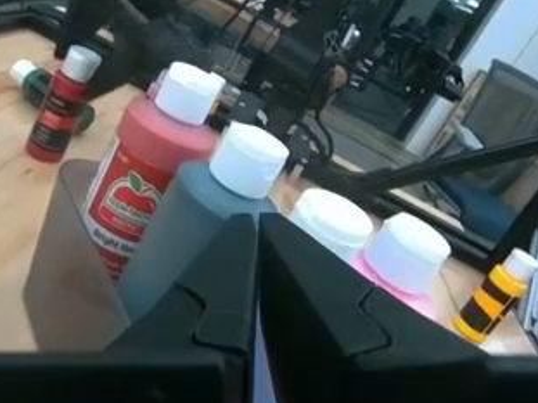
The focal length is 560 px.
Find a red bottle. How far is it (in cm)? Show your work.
Position in the image: (64, 109)
Edges: (43, 162), (84, 48)
Apparent size = √((84 - 43)² + (162 - 48)²) = 121 px
Real size ≈ 10.4 cm
Distance from the camera = focal length · real size / apparent size = 560 · 10.4 / 121 = 48.1 cm
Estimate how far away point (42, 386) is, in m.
0.035
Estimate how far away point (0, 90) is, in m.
0.556
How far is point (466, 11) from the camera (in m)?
3.508
